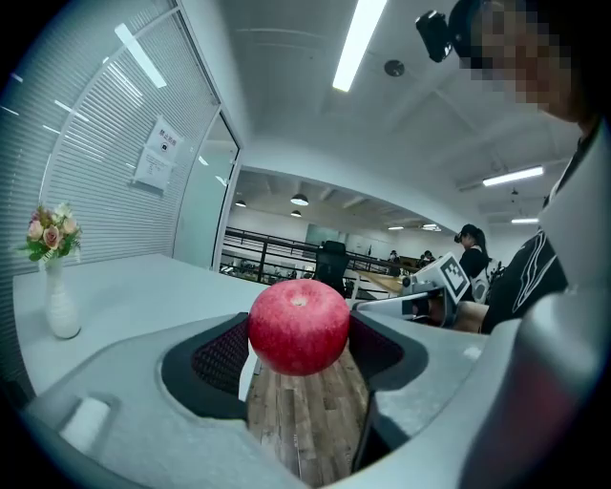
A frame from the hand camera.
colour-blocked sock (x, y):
No colour-blocked sock in this image.
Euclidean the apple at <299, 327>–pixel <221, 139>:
2.22 m.
